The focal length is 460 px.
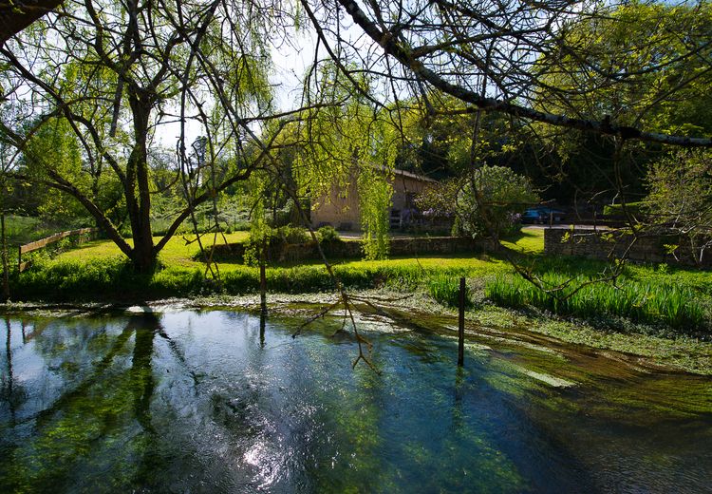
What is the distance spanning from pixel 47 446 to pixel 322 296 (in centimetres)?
726

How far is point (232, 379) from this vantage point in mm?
6633

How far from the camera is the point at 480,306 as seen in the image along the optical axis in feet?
33.8

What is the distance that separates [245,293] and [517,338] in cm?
670

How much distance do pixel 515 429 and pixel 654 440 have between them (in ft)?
5.18

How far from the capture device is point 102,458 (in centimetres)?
463

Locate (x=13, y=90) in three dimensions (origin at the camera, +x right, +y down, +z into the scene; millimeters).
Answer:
(-2763, -1261, 3693)

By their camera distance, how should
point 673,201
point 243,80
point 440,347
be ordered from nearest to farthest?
point 243,80, point 440,347, point 673,201

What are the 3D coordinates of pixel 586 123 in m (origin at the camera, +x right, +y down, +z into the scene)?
(0.95, -0.51, 1.88)

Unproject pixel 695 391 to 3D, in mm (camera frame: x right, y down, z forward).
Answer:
(4806, 2050, 6477)

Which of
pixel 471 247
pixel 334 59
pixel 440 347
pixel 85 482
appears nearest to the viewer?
pixel 334 59

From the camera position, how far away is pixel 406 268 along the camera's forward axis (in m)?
12.9

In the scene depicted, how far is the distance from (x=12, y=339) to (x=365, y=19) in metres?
9.15

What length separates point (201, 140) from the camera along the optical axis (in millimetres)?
2092

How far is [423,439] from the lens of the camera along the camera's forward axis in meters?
5.16

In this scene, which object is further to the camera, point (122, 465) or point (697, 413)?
point (697, 413)

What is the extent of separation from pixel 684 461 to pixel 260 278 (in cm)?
893

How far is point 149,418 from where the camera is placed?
548cm

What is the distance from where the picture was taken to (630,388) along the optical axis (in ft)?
21.5

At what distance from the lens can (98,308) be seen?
33.9ft

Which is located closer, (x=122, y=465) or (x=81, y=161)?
(x=122, y=465)

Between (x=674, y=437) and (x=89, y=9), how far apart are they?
6994 millimetres

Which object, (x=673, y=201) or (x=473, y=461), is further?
(x=673, y=201)
